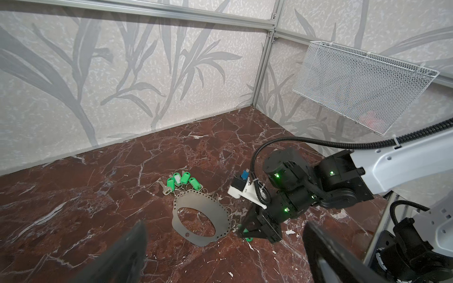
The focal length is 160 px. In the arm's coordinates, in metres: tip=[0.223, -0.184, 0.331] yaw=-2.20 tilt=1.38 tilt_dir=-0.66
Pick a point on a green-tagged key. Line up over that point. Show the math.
Green-tagged key: at (197, 187)
Where the gripper would land: below the picture
Offset right in the picture ≈ -0.036 m
Offset up in the picture ≈ 0.264 m
Picture right, in the arm's axes = (cos(yaw), sin(yaw)) = (cos(-2.20), sin(-2.20)) = (-0.589, -0.808)
Picture up, in the arm's axes = (-sin(yaw), cos(yaw)) = (0.808, -0.589)
Move = offset right × picture right + offset up × picture up = -0.036 × (-0.589, -0.808) + 0.264 × (0.808, -0.589) = (0.235, -0.126) m
Target = tip + move = (0.223, -0.184) + (0.235, -0.126) = (0.458, -0.310) m
Distance to move = √(0.235² + (-0.126)²) = 0.267 m
Lined up before moving (within 0.02 m)? 0.267 ≥ 0.02, so no
